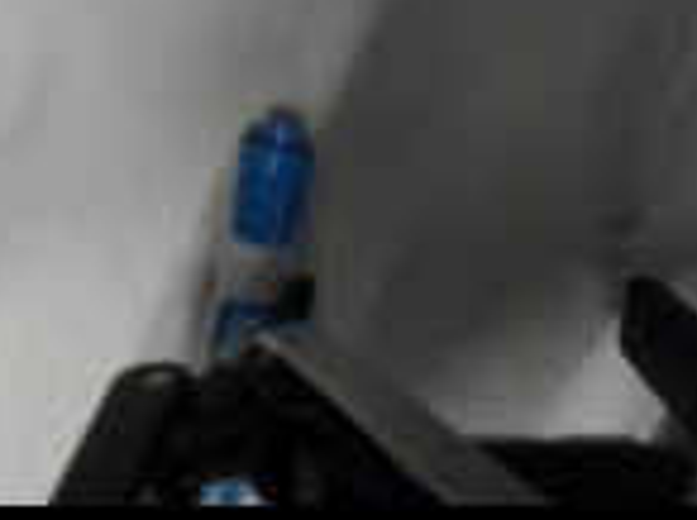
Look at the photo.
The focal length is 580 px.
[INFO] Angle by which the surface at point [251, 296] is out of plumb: 82°
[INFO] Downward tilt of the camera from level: 69°
